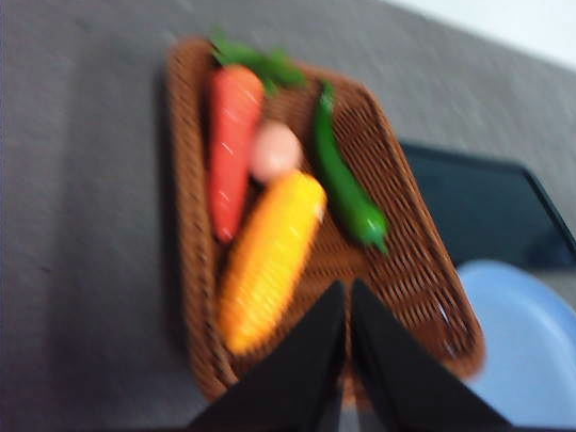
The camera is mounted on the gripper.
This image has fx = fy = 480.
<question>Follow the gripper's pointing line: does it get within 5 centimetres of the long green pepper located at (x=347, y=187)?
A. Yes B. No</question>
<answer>B</answer>
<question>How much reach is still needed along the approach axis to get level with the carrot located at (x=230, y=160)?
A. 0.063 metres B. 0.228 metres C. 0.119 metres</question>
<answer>B</answer>
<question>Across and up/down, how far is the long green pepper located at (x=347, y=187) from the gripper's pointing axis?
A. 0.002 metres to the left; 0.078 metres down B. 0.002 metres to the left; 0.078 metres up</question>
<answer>A</answer>
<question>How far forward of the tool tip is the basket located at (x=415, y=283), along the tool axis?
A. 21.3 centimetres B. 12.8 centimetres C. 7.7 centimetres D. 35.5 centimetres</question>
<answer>A</answer>
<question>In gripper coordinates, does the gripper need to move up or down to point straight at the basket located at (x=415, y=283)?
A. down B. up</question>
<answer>A</answer>
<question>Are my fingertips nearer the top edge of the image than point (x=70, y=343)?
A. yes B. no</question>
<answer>A</answer>
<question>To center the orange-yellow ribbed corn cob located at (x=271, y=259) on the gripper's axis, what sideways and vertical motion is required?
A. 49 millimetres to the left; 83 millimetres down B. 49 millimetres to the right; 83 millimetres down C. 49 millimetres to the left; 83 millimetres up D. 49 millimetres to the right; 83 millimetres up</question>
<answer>A</answer>
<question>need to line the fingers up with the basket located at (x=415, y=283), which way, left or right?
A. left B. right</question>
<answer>B</answer>
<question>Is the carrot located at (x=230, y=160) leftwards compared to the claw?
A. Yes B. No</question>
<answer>A</answer>
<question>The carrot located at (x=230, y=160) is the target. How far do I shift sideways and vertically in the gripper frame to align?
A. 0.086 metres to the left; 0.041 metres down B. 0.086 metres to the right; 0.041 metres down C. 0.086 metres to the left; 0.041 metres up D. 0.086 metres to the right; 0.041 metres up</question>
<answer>A</answer>
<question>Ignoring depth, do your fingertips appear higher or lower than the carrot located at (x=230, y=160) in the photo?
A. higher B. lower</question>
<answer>B</answer>
